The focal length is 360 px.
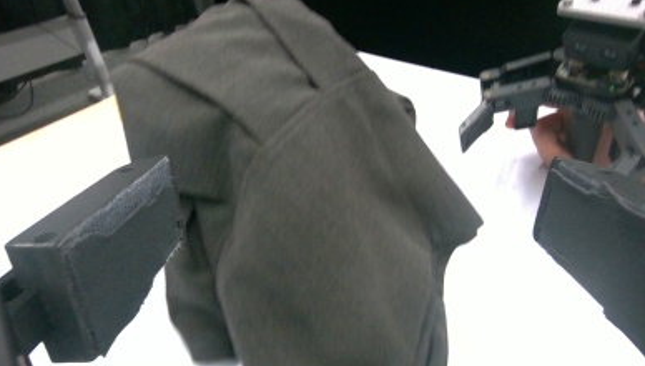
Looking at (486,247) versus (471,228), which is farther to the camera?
(486,247)

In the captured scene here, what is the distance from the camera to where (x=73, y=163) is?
0.359 m

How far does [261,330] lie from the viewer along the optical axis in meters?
0.172

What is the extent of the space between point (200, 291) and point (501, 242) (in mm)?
229

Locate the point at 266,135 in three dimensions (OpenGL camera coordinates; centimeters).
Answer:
(-2.6, 2.2, -17.0)

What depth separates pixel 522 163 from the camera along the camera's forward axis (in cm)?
36.4

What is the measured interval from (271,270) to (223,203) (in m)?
0.044

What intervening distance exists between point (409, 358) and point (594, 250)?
0.130 metres

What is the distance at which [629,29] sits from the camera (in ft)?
0.717

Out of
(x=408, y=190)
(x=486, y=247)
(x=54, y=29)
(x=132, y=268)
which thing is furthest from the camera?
(x=54, y=29)

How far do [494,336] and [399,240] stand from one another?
9.4cm

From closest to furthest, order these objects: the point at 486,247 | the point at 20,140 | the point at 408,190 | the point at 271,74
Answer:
the point at 271,74
the point at 408,190
the point at 486,247
the point at 20,140

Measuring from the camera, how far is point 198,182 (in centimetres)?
18.1

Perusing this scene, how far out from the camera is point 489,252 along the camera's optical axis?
280 mm

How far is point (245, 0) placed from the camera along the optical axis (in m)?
0.203

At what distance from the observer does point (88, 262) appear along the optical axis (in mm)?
62

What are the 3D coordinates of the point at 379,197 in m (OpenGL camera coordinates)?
(0.034, -0.008, -0.210)

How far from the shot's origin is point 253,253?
0.169m

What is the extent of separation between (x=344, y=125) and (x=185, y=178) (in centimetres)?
8.6

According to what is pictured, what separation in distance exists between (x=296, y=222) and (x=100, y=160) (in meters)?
0.289

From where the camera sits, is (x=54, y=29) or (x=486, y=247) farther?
(x=54, y=29)

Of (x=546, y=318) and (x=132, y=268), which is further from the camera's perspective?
(x=546, y=318)

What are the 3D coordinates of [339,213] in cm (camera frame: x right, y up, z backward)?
(0.8, -1.5, -17.4)
